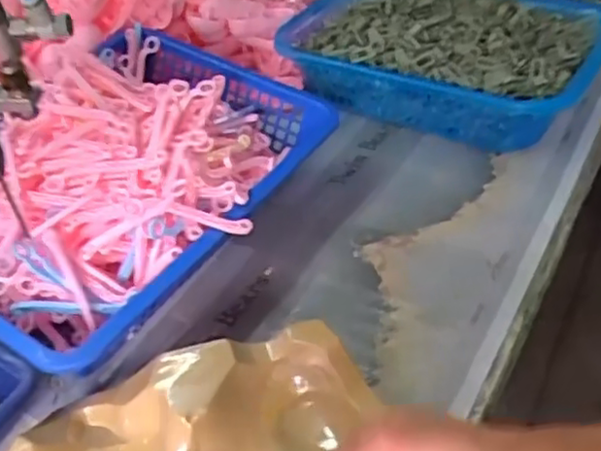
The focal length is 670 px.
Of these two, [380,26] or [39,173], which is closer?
[39,173]

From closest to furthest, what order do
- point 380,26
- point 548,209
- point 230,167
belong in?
point 230,167 < point 548,209 < point 380,26

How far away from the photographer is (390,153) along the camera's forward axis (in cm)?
56.5

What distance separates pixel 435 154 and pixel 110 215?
277 millimetres

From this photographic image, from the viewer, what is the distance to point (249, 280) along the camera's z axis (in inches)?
17.99

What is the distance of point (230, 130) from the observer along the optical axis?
47.9 centimetres

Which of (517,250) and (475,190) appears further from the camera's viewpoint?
(475,190)

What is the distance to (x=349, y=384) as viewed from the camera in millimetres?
343

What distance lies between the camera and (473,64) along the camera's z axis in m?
0.524

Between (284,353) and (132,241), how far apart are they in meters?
0.124

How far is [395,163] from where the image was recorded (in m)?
0.551

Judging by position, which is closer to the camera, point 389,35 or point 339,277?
point 339,277

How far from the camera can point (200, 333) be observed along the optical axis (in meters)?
0.421

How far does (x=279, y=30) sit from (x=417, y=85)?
5.92 inches

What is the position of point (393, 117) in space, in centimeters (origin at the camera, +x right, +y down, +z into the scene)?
(7.8, -9.2, 58.6)

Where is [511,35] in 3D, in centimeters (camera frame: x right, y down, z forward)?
(15.7, -14.3, 53.0)

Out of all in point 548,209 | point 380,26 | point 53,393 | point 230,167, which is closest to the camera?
point 53,393

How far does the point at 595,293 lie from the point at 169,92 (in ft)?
3.510

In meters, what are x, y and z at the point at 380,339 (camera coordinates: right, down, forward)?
(0.048, 0.070, 0.420)

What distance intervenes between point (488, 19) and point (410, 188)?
144mm

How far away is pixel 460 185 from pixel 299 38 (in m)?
0.195

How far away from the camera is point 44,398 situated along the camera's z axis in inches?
15.08

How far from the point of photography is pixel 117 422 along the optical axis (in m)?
0.353
